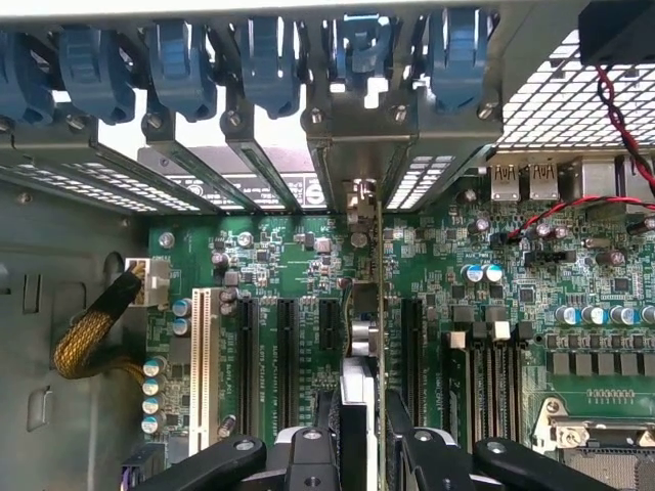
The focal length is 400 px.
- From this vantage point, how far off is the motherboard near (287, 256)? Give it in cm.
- 20.8 centimetres.
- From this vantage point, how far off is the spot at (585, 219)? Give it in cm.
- 20.0 centimetres.
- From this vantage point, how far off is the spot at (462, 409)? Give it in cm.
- 19.4 centimetres.
